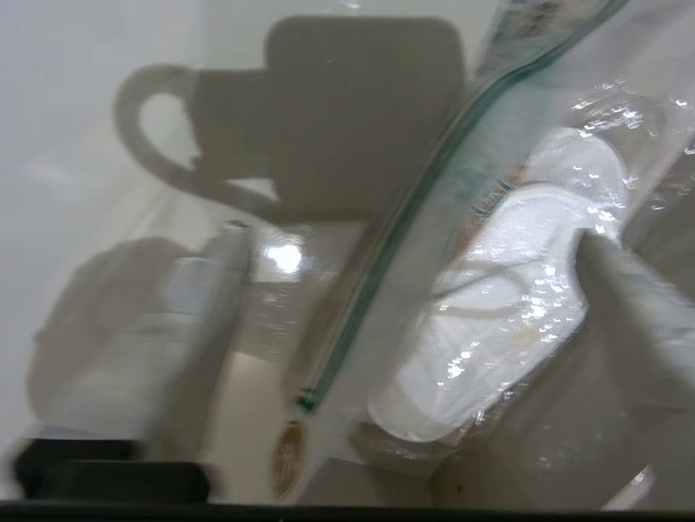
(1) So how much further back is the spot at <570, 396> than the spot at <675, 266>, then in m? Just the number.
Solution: 0.056
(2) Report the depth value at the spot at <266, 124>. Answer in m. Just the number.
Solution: 0.275
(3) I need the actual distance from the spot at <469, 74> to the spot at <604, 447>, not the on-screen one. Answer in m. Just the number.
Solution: 0.253
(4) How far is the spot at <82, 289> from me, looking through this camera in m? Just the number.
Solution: 0.307
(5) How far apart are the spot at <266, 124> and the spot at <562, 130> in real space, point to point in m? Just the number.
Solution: 0.171
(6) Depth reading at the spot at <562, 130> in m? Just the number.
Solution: 0.270
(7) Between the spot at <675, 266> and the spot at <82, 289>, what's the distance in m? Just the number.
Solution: 0.375
